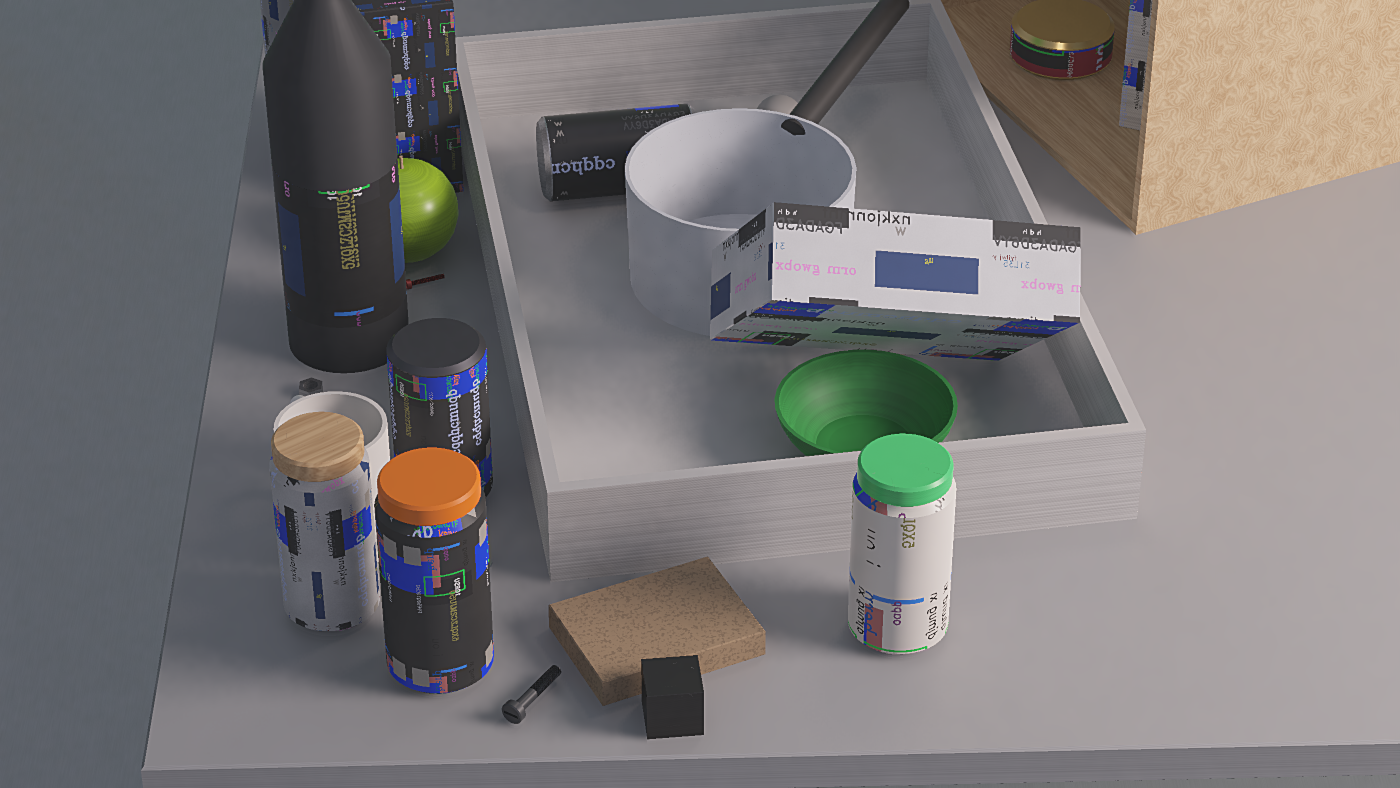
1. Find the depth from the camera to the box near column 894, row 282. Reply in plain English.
The box near column 894, row 282 sits about 6.8 ft away.
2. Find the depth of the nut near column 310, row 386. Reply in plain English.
The nut near column 310, row 386 sits about 7.3 ft away.
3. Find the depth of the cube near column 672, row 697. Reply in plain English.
The cube near column 672, row 697 sits about 6.3 ft away.
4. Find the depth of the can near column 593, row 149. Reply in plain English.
The can near column 593, row 149 sits about 7.8 ft away.
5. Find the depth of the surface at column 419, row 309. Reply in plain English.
The surface at column 419, row 309 sits about 7.6 ft away.
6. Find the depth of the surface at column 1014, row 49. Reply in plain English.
The surface at column 1014, row 49 sits about 8.5 ft away.
